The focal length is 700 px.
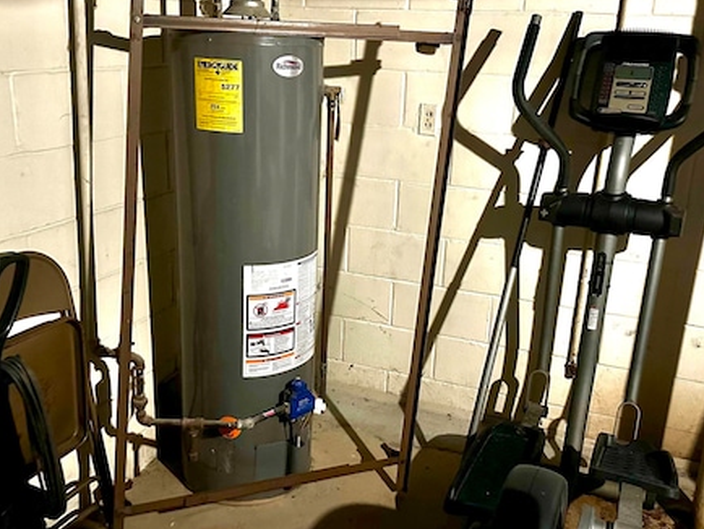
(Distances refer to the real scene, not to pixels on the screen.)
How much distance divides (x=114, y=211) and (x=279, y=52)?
667 mm

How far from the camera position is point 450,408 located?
8.33 ft

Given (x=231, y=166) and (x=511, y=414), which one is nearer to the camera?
(x=231, y=166)

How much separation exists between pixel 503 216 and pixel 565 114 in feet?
1.22

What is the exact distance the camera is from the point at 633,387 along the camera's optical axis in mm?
2004

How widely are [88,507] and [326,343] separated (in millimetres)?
1028

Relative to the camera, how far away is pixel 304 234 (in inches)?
74.0

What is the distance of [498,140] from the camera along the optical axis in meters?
2.21

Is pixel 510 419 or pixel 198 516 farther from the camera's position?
pixel 510 419

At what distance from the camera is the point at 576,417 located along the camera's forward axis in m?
2.03

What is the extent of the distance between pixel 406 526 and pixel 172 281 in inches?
42.3

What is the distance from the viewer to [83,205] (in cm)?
178

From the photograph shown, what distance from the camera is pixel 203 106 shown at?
1694 mm

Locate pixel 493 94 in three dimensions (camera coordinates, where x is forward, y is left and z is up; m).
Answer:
(2.18, -0.44, 0.53)

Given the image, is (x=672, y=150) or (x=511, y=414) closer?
(x=672, y=150)

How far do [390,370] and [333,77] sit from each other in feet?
3.53

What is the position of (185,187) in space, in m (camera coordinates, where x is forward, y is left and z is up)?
(1.81, 0.43, 0.20)

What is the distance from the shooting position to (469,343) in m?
2.44

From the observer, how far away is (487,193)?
2.27 m

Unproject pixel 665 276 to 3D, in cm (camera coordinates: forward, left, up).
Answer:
(213, -96, -4)

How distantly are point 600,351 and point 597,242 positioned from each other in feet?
1.67
